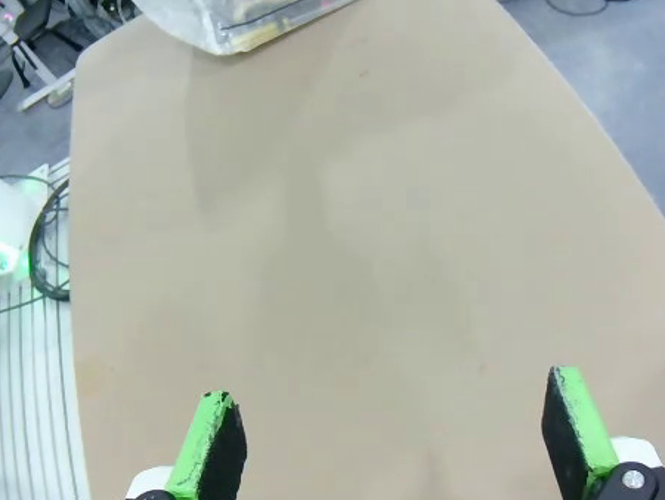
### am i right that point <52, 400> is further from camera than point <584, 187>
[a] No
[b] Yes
[b] Yes

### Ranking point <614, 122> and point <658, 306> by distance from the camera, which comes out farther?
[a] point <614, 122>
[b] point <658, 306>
[a] point <614, 122>

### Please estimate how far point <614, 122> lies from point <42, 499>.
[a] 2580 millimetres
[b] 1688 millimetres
[b] 1688 millimetres

